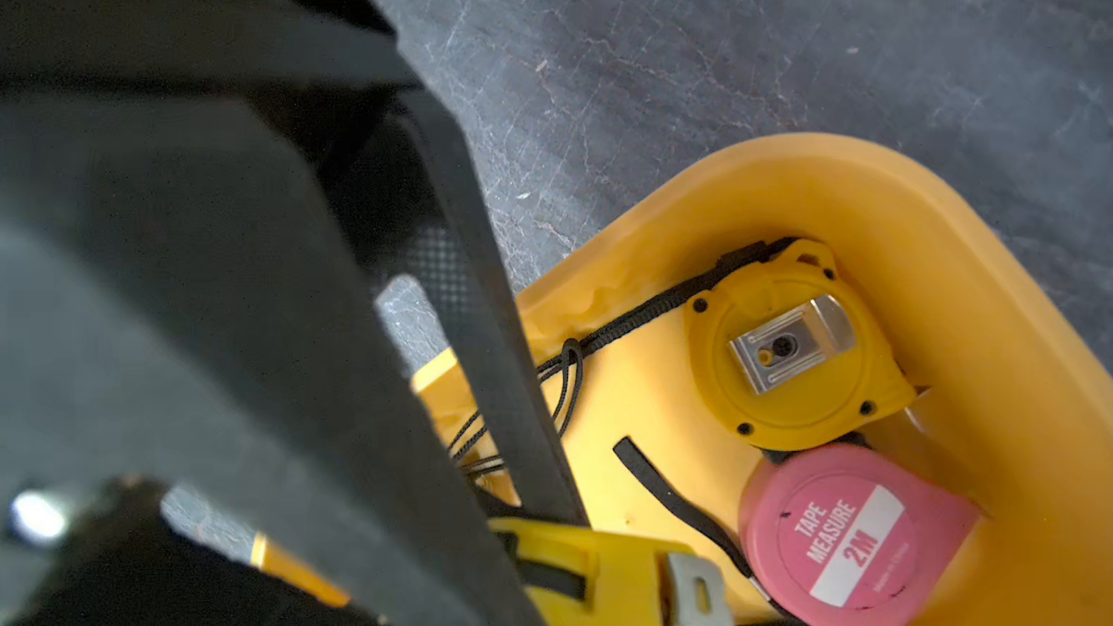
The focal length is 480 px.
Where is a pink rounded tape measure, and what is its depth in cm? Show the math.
Pixel: (854, 534)
Edge pixels: (792, 613), (889, 460)
Apparent size = sqrt((889 - 792)^2 + (613 - 460)^2) = 181 px
Real size ≈ 5.7 cm
Distance = focal length * real size / apparent size = 480 * 5.7 / 181 = 15.1 cm
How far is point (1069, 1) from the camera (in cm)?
16.4
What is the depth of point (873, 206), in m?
0.132
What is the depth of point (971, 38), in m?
0.171
